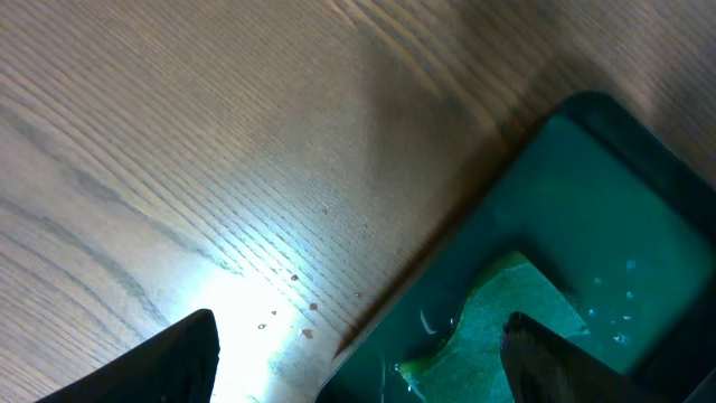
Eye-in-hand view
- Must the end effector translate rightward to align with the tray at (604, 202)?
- Yes
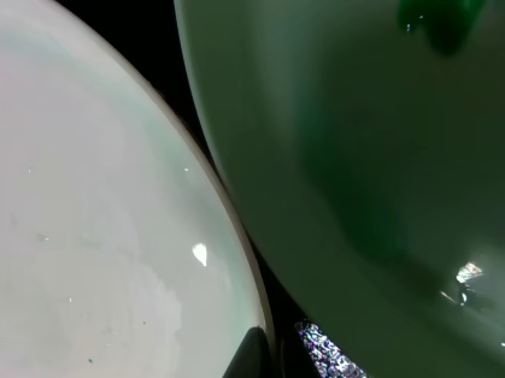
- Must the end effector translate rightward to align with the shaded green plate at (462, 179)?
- Yes
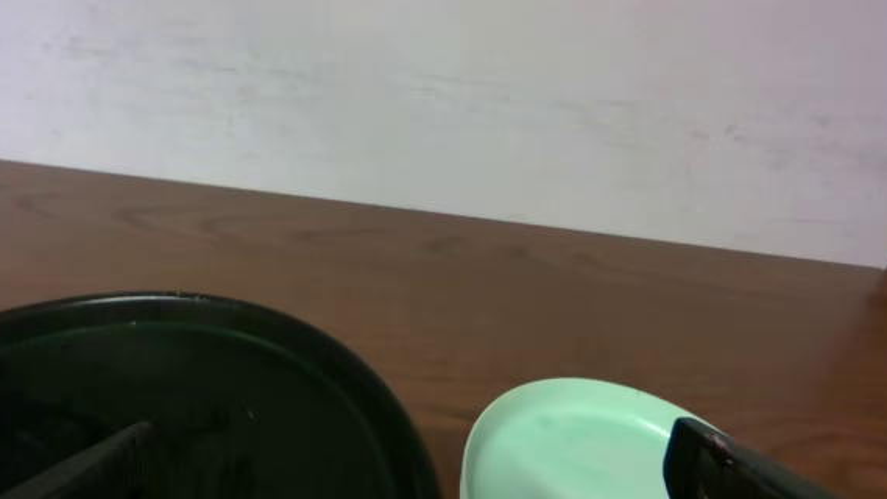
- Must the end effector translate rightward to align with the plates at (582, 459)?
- Yes
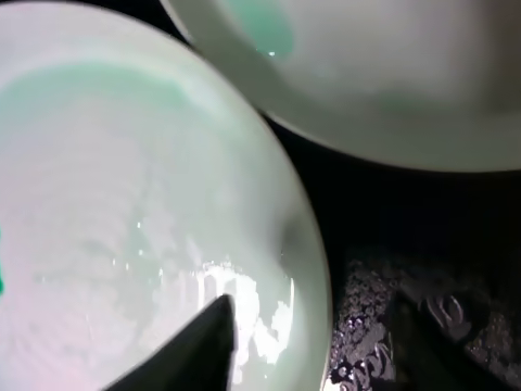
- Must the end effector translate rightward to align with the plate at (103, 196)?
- No
